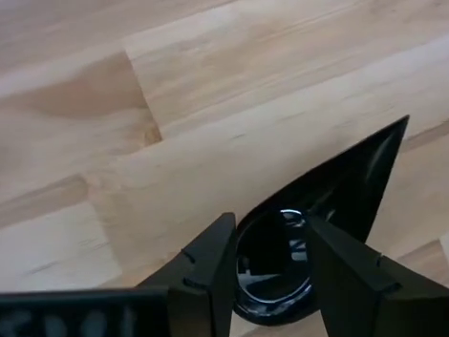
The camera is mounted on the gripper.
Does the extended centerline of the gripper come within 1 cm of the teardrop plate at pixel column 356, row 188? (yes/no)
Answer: No
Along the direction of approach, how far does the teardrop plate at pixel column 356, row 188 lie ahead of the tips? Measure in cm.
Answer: About 1.3 cm
